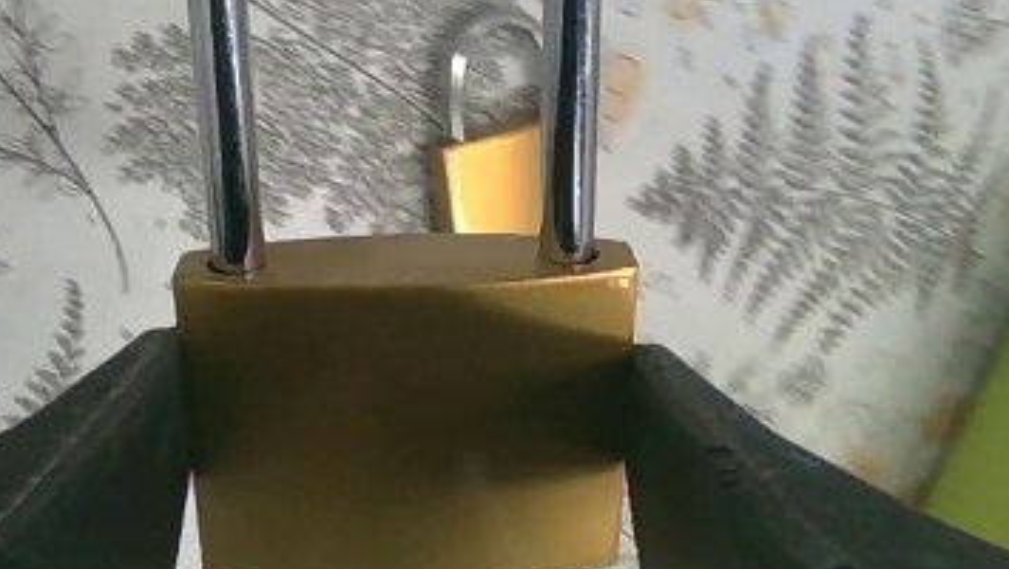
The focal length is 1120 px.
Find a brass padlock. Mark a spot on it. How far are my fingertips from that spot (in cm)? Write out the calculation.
Where the fingertips would meet: pixel (408, 367), depth ≈ 14.9 cm
Brass padlock: pixel (405, 399), depth ≈ 13.7 cm
Ahead = object depth - fingertip depth = 13.7 - 14.9 = -1.2 cm
Right of the fingertips ≈ 0.0 cm
Down from the fingertips ≈ 0.2 cm
Distance = √(ahead² + right² + down²) = √((-1.2)² + 0.0² + 0.2²) = 1.2 cm
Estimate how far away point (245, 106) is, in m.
0.136
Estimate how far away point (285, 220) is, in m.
0.242
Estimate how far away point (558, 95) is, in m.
0.135
